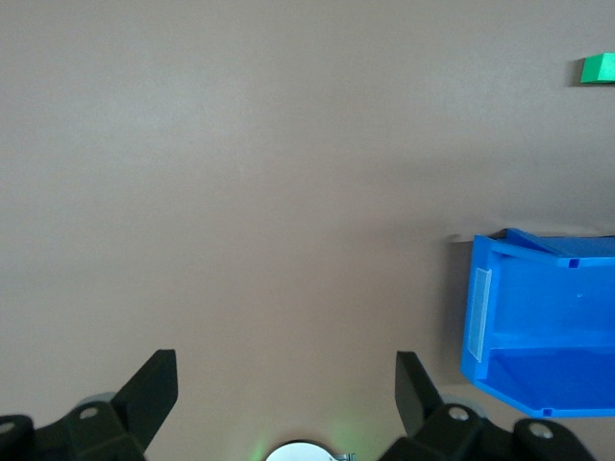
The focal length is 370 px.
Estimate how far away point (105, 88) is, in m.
0.543
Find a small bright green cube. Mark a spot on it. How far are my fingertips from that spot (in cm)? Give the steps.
Where the fingertips would meet: pixel (287, 375), depth ≈ 16.4 cm
Small bright green cube: pixel (599, 67), depth ≈ 52.4 cm
Forward = object depth - fingertip depth = 52.4 - 16.4 = 36.0 cm
Right of the fingertips ≈ 41.9 cm
Down from the fingertips ≈ -29.9 cm
Total distance = sqrt(forward^2 + right^2 + down^2) = sqrt(36.0^2 + 41.9^2 + (-29.9)^2) = 62.8 cm
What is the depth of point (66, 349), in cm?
64.7
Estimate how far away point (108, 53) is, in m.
0.532
